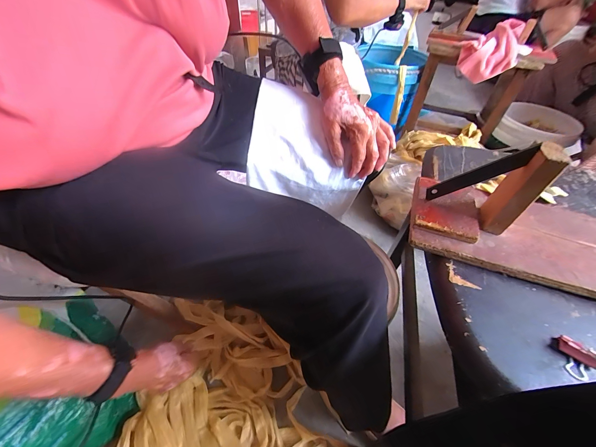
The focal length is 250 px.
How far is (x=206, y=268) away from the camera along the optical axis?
25.0 cm

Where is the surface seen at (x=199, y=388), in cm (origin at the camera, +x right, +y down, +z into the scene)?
(-20.4, 34.2, 52.7)

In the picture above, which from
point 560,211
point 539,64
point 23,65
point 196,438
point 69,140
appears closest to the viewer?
point 23,65

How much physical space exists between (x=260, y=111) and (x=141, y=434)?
1.972 feet

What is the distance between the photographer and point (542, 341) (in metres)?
0.221

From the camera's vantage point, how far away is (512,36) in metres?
0.838

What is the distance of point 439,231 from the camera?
273 millimetres

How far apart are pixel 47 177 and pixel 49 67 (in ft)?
0.252

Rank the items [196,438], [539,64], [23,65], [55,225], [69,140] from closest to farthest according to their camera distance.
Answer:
[23,65] < [69,140] < [55,225] < [196,438] < [539,64]

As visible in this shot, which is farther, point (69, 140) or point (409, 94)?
point (409, 94)

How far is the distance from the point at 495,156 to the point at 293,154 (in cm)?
33.9

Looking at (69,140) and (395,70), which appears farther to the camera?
(395,70)

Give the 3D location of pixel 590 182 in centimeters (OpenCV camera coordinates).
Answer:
(44.7, -6.3, 38.8)

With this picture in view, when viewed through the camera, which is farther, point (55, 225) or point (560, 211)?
point (560, 211)

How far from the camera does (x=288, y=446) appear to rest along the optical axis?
48.0 cm

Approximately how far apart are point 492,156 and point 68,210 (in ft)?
1.846

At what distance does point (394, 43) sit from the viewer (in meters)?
1.087

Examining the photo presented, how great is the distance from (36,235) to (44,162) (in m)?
0.082

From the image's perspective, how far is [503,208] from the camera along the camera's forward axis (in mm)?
261

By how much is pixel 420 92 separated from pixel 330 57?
2.498 feet

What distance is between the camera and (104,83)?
195 mm

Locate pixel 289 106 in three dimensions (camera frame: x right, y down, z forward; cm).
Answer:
(-1.4, -19.0, 41.2)

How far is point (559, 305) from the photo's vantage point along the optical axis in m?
0.246
